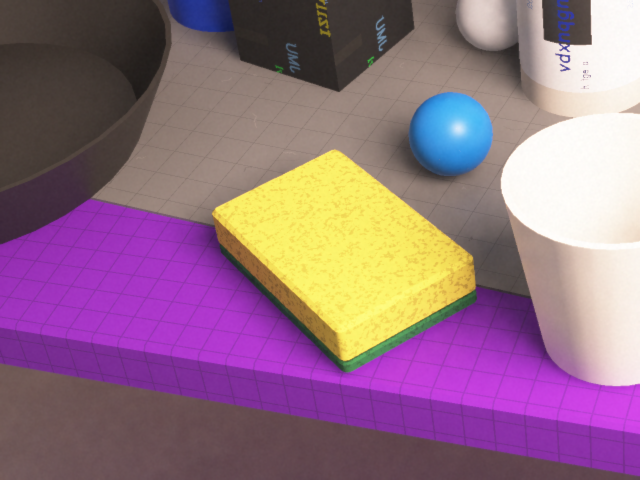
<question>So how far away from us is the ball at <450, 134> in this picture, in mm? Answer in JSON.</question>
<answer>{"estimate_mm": 689}</answer>
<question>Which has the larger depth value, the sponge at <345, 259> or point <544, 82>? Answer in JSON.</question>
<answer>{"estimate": "point <544, 82>"}</answer>
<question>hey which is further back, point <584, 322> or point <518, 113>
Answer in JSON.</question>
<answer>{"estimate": "point <518, 113>"}</answer>
